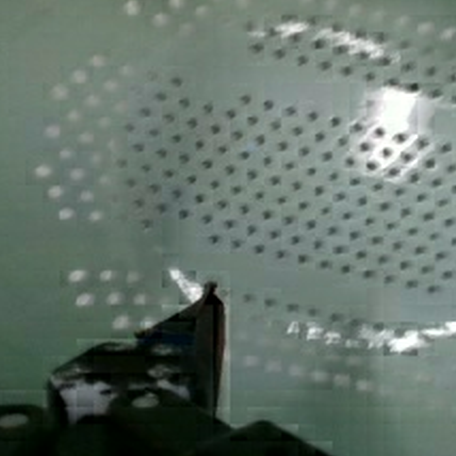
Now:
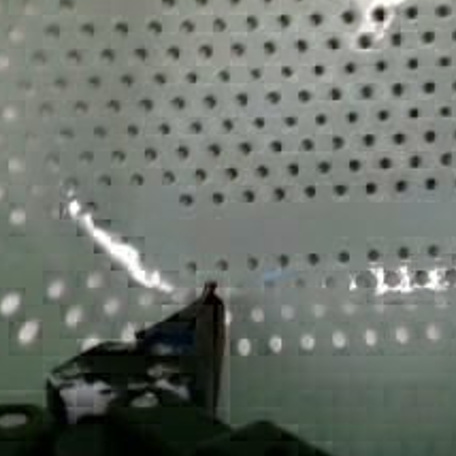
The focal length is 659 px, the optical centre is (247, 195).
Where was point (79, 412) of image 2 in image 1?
on the gripper
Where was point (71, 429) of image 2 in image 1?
on the gripper
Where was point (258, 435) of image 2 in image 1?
on the gripper
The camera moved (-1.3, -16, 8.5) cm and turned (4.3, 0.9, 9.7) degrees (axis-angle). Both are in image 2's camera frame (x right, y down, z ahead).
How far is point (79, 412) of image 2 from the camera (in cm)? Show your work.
Match in image 1: it moves with the camera, so can't triangulate
Depth ~ 10.6 cm
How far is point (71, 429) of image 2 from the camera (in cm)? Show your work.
Match in image 1: it moves with the camera, so can't triangulate
Depth ~ 10.2 cm
